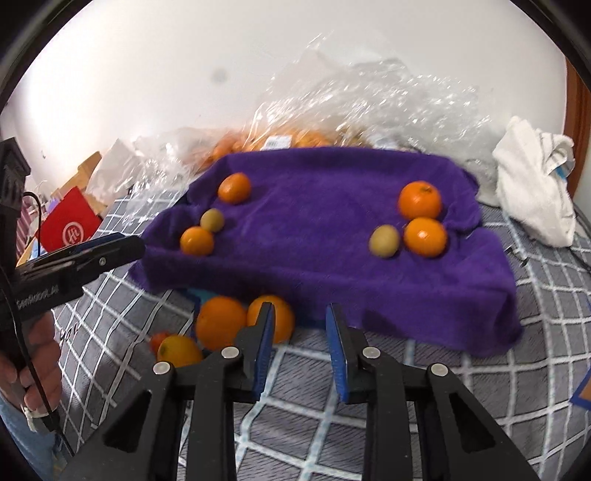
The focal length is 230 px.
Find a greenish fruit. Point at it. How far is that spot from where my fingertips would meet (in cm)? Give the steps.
Where the fingertips would meet: at (301, 314), depth ~ 12.9 cm
Greenish fruit: at (384, 241), depth ~ 16.8 cm
Forward = object depth - fingertip depth = 16.8 - 12.9 = 3.9 cm
Right of the fingertips ~ 6.5 cm
Down from the fingertips ~ -4.5 cm
Straight-line distance = sqrt(forward**2 + right**2 + down**2) = sqrt(3.9**2 + 6.5**2 + (-4.5)**2) = 8.8 cm
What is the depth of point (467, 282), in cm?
12.0
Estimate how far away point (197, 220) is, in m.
0.253
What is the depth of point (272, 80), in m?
0.337
